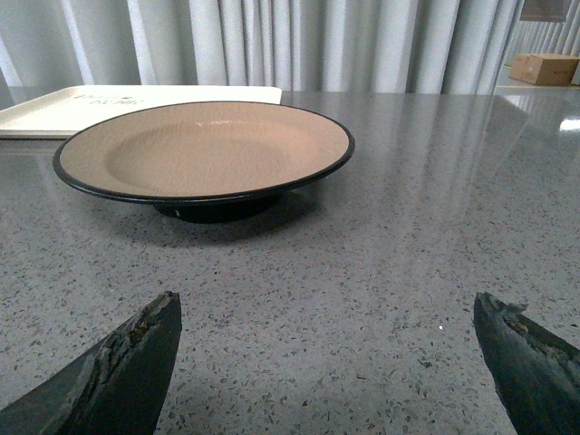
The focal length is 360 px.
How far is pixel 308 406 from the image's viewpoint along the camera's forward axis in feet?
0.469

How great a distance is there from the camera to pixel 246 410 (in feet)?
0.465

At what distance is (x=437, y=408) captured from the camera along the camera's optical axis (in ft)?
0.466

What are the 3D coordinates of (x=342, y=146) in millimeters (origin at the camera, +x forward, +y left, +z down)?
(275, -39, -57)

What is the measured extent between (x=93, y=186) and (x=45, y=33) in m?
0.699

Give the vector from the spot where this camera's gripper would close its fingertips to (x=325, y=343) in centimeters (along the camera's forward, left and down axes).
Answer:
(6.9, -0.9, 3.5)

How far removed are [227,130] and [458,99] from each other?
48.1 cm

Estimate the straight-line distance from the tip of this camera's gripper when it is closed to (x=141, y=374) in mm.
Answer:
47

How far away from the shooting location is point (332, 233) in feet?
0.831

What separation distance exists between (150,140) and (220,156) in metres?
0.064

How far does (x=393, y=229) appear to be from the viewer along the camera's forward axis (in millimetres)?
259

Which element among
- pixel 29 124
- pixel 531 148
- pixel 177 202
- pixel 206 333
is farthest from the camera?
pixel 29 124

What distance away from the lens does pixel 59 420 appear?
0.058 meters

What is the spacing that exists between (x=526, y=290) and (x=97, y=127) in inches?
13.30

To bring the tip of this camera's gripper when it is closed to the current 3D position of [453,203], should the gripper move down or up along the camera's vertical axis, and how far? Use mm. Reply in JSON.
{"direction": "up", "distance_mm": 38}

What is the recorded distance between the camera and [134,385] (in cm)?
7.6

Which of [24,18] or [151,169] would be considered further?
[24,18]

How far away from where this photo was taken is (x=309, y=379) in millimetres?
153

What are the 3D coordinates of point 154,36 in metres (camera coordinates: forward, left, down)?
(0.658, 0.249, -0.340)

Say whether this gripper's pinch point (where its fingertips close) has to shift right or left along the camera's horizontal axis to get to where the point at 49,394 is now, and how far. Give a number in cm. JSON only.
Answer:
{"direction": "left", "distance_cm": 5.0}

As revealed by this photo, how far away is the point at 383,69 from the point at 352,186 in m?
0.458

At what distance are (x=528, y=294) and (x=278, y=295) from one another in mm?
140

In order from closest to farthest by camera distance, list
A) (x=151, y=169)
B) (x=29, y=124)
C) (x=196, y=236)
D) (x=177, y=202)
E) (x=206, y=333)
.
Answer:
(x=206, y=333), (x=177, y=202), (x=196, y=236), (x=151, y=169), (x=29, y=124)

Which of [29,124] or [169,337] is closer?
[169,337]

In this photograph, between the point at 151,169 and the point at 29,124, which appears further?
the point at 29,124

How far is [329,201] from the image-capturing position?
0.296 m

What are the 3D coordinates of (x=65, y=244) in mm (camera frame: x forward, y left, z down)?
(241, 151, 15)
